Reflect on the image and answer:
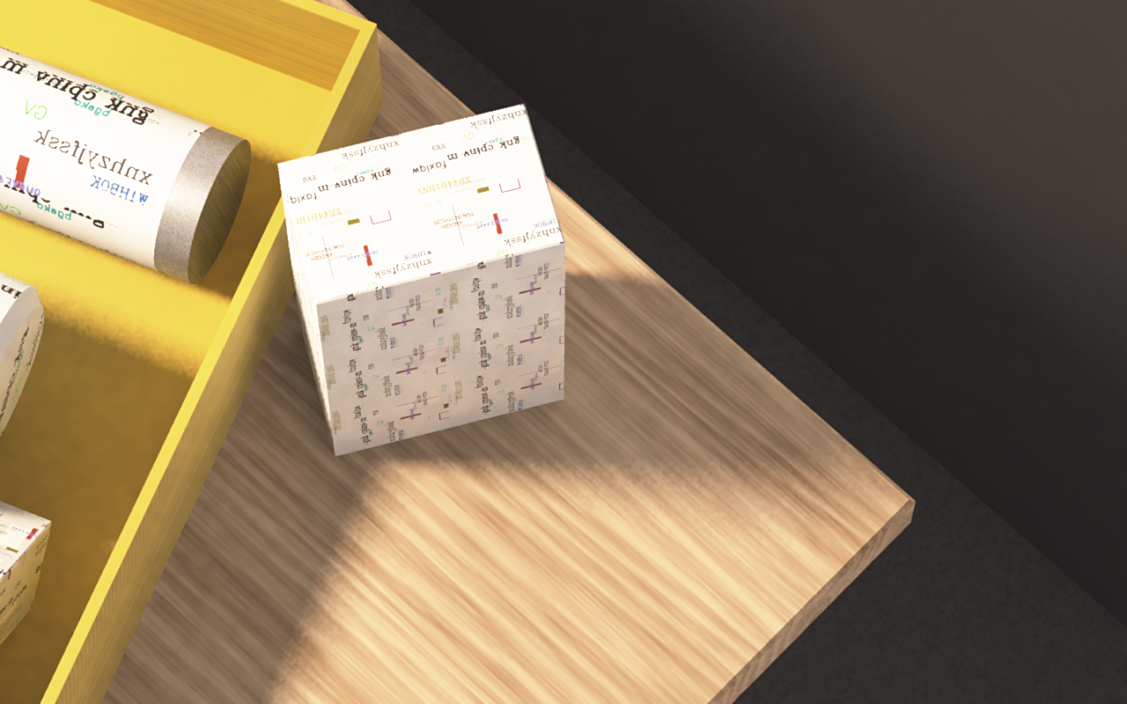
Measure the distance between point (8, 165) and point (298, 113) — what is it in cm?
13.5

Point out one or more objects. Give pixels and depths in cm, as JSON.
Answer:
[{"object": "box", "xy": [428, 278], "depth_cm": 163.3}]

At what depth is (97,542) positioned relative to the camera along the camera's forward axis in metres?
1.762

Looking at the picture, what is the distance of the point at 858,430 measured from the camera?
8.331 feet

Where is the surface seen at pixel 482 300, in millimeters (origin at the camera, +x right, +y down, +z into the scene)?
(-31, -20, 1667)

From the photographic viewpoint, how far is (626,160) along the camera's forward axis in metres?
2.558

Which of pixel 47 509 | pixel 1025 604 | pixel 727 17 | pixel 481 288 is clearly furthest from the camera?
pixel 1025 604

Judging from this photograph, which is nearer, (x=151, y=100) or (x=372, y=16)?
(x=151, y=100)

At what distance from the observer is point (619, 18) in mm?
2397

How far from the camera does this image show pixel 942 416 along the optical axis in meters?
2.471

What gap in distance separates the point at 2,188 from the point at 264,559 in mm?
185

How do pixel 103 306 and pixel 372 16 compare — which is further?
pixel 372 16

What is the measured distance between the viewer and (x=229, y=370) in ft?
5.716

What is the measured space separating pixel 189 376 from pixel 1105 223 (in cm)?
52.8

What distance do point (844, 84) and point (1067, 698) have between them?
44.4 centimetres

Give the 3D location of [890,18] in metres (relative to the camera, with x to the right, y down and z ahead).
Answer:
(0.159, -0.162, 2.121)

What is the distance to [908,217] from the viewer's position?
2291 mm

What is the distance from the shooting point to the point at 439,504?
177.2 cm
